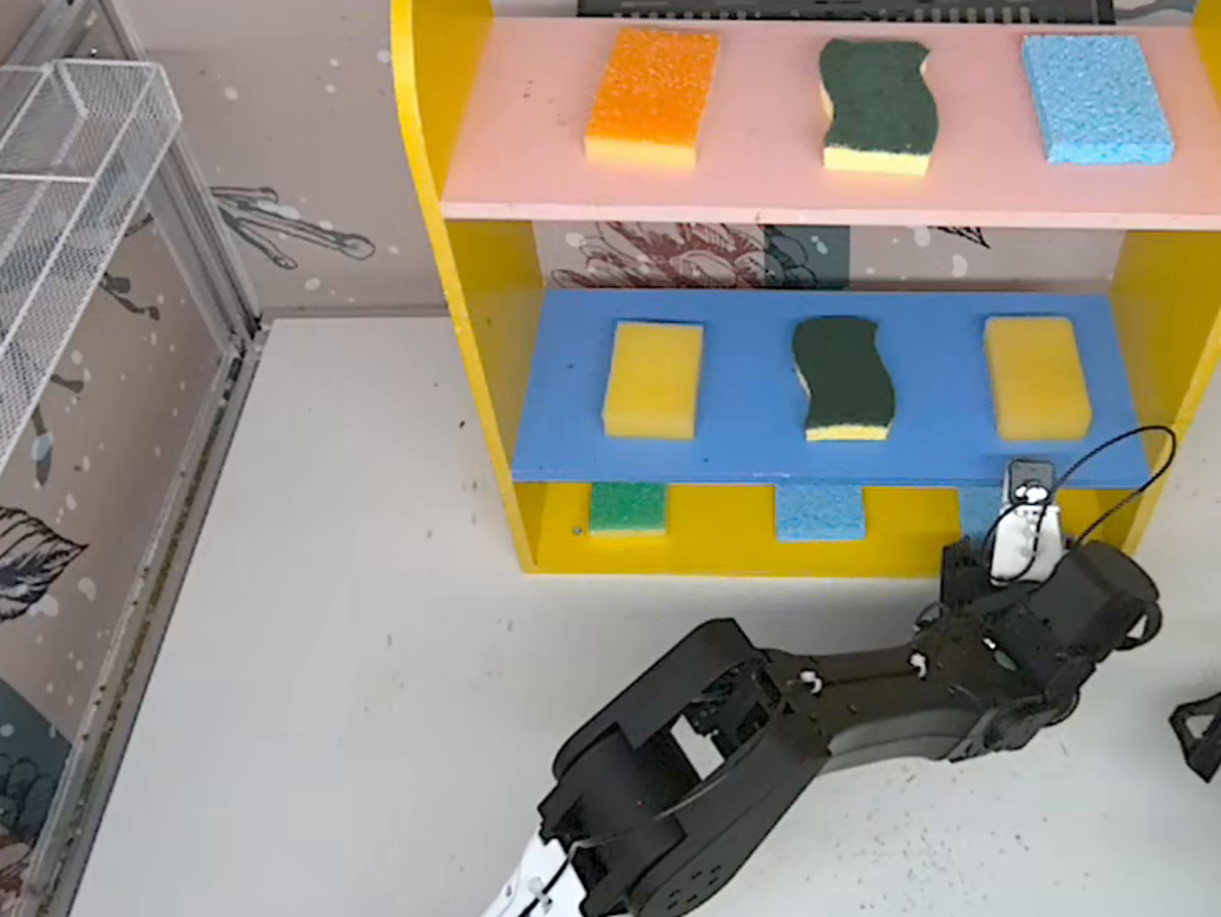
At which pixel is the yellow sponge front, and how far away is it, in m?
(1042, 394), 0.943 m
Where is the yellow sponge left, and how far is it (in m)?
(651, 395), 0.945 m
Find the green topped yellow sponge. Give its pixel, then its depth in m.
(619, 507), 1.051 m
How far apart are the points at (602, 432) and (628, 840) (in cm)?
41.5
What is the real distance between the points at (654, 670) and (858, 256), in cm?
70.9
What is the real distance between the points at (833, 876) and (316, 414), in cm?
64.1
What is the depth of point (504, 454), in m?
0.911
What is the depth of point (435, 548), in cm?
105.7
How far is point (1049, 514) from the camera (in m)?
0.862
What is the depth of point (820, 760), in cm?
57.1
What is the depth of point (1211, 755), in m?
0.789
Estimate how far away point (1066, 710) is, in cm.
81.0
